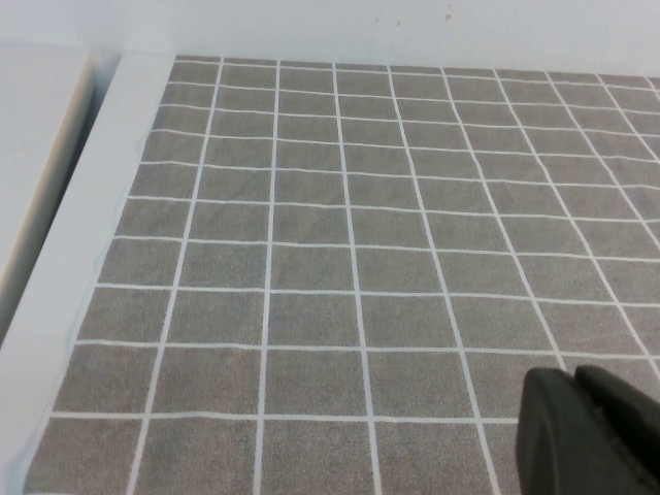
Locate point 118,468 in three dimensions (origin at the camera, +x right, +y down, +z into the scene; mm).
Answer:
(-86, 88, 259)

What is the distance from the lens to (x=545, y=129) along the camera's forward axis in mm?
519

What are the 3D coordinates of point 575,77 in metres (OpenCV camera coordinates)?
(0.240, -0.171, 0.603)

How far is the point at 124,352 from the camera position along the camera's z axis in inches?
11.99

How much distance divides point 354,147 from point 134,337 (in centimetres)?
23.1

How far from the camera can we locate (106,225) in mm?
376

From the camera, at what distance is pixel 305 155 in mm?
456

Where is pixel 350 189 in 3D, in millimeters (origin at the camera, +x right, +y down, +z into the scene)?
(16, -46, 427)

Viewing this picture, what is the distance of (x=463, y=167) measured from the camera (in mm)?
462

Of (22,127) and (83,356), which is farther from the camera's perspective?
(22,127)

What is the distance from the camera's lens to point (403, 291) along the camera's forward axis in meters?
0.354

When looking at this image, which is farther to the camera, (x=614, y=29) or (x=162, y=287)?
(x=614, y=29)

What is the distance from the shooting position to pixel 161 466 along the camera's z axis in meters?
0.261

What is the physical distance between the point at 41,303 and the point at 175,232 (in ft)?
0.281

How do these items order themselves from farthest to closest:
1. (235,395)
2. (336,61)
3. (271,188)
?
(336,61), (271,188), (235,395)

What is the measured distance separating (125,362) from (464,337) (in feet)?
0.566

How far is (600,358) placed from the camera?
1.078ft

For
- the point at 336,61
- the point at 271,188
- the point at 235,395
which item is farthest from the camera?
the point at 336,61

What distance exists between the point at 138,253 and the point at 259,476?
0.158 m

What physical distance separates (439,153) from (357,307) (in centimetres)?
18.6

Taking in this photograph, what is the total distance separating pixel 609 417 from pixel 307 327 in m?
0.241

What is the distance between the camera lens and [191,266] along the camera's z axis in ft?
1.163
